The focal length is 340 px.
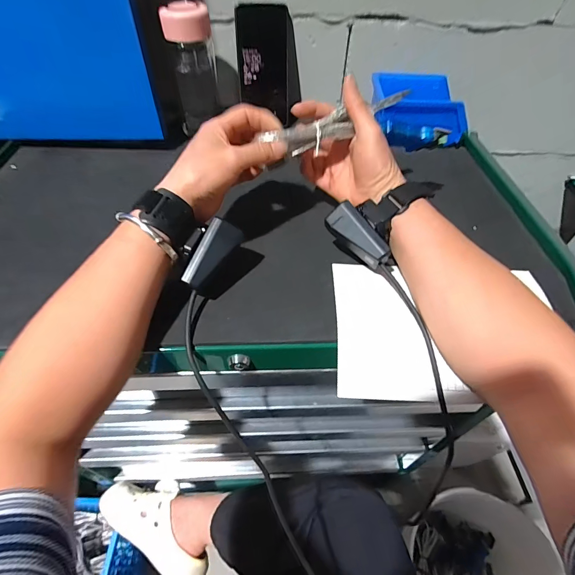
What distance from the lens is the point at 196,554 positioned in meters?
0.610

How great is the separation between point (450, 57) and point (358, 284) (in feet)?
1.560

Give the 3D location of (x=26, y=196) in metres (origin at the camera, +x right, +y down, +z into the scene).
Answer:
(-0.336, -0.118, 0.436)

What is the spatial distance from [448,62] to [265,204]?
433 millimetres

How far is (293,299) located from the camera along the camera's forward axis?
33.6 cm

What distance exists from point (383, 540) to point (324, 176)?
0.432 metres

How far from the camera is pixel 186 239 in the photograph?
298mm

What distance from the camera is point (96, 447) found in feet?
1.885

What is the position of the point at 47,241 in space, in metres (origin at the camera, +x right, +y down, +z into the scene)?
(-0.271, -0.052, 0.383)

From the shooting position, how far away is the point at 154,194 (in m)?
0.283

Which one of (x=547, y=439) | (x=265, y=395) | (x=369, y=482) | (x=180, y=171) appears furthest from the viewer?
(x=369, y=482)

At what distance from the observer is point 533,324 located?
0.246m

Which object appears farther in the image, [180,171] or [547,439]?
[180,171]

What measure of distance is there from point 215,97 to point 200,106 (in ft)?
0.088

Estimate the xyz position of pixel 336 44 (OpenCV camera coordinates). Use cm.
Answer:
(7.8, -38.6, 53.7)

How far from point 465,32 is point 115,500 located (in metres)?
1.026

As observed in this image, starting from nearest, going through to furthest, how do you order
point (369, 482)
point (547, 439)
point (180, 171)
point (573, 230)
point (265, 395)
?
point (547, 439)
point (180, 171)
point (265, 395)
point (573, 230)
point (369, 482)

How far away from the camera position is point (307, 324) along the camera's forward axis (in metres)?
0.316

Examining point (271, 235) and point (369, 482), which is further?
point (369, 482)

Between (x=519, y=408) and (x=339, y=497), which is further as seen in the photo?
(x=339, y=497)

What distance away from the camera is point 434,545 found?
782 millimetres

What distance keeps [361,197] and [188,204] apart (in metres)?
0.180

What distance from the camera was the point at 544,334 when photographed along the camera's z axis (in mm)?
241
